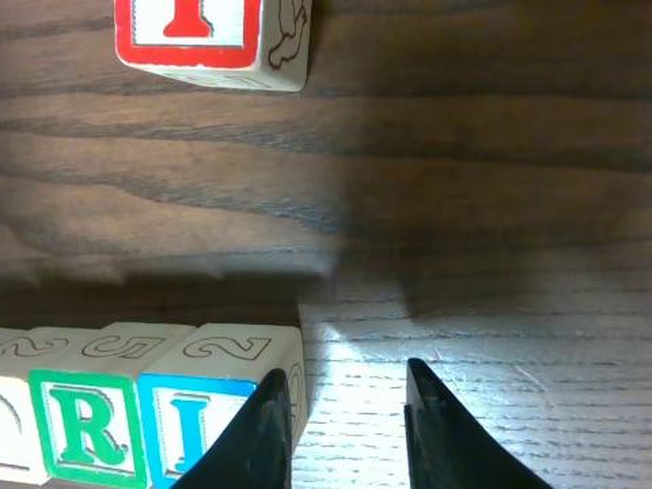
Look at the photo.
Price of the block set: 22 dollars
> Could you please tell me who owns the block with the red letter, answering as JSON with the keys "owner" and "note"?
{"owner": null, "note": "I'm sorry, but the photo can't tell me who owns it."}
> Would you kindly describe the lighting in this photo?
Uneven, with dark shadows and some glare.
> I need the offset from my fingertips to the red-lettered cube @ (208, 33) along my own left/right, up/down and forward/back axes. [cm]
Left 2.2cm; up 7.3cm; forward 1.6cm
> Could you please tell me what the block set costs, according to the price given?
The block set costs 22 dollars.
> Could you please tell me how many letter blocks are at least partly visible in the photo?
There are four letter blocks at least partly visible.
